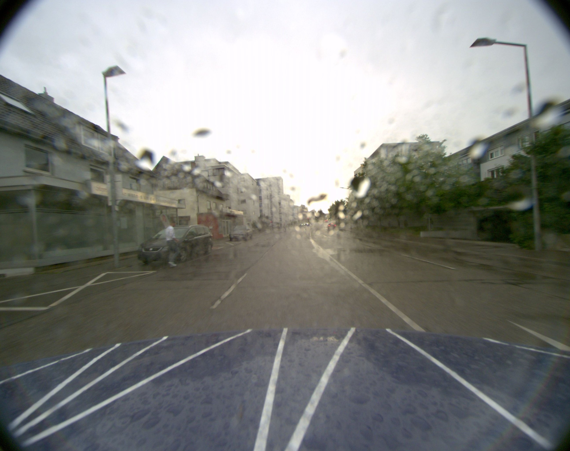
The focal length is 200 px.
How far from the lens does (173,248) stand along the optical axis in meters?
8.12

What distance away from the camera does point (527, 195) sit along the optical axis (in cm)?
822

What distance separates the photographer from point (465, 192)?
50.2 feet

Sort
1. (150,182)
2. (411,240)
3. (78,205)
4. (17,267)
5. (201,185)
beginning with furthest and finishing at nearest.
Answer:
(201,185) → (150,182) → (411,240) → (78,205) → (17,267)

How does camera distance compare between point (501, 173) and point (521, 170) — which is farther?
point (501, 173)

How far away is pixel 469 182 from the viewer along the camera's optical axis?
14902 mm

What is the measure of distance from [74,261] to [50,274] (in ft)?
3.49

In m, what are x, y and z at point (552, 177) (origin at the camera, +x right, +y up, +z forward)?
(10.60, 1.98, 7.96)

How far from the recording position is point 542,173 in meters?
8.12

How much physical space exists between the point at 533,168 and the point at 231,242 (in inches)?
806

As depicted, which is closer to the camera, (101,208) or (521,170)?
(521,170)

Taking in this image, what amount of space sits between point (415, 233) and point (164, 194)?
28477 millimetres

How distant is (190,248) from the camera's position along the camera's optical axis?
9.76 meters

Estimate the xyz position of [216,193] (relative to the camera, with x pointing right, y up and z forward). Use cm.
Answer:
(-1042, 507, 2984)

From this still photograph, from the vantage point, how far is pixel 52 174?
983 centimetres

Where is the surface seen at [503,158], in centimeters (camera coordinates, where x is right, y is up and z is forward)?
(2690, 857, 2483)

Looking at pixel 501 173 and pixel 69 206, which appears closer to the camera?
pixel 501 173

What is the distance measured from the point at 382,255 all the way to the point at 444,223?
13.7m

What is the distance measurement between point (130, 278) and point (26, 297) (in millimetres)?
2222

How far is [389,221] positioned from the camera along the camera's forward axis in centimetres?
3125

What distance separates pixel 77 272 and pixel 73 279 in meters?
1.25

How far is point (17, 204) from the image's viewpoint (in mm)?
9670

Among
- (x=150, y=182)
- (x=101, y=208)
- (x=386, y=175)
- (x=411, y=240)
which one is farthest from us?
(x=386, y=175)
